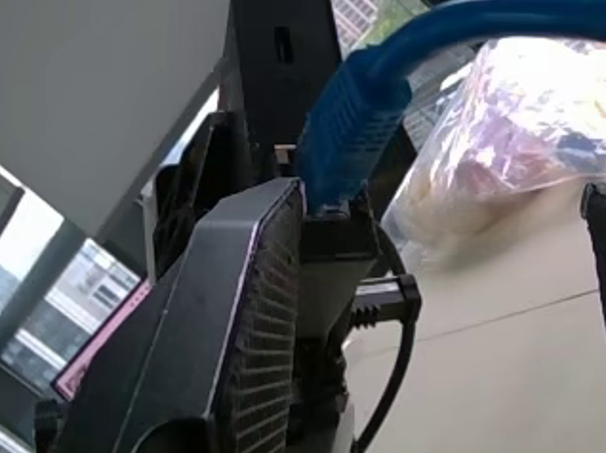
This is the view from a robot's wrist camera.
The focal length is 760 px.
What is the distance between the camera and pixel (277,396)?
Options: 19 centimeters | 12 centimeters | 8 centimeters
8 centimeters
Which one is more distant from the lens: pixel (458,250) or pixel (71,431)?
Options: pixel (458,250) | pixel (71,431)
pixel (458,250)
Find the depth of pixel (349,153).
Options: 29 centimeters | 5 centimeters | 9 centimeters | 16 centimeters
9 centimeters
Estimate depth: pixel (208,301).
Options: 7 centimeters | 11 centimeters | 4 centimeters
7 centimeters
